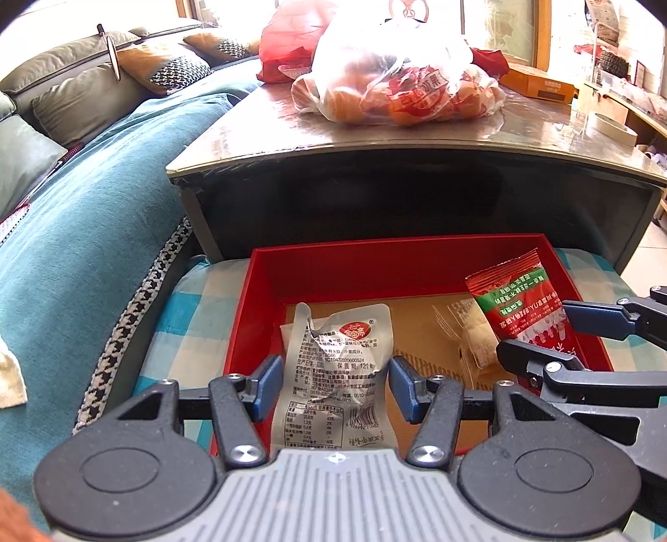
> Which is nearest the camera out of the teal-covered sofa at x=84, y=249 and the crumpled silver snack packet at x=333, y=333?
The crumpled silver snack packet
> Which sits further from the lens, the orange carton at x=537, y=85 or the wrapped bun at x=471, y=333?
The orange carton
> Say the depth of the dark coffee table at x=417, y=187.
0.275 m
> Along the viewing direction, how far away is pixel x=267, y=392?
0.112 m
